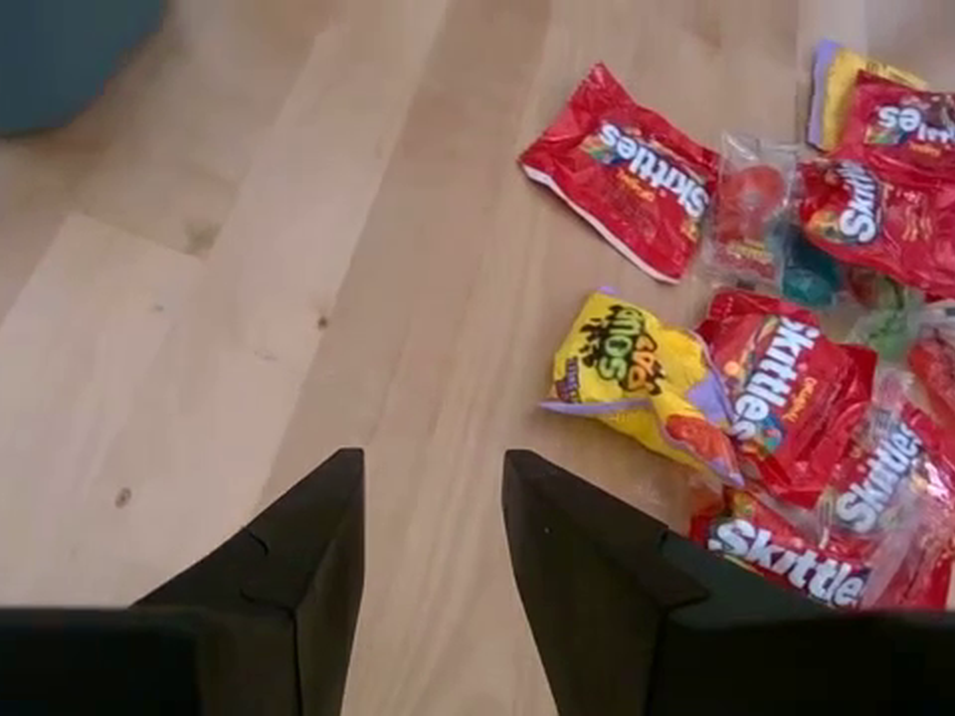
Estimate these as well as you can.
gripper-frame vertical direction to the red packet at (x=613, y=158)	up
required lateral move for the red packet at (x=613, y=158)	right
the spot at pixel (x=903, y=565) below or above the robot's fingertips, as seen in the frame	below
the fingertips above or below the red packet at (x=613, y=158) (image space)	below
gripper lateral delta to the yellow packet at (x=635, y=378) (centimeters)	right 7
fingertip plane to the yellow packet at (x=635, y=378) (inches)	4
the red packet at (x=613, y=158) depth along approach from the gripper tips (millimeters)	188
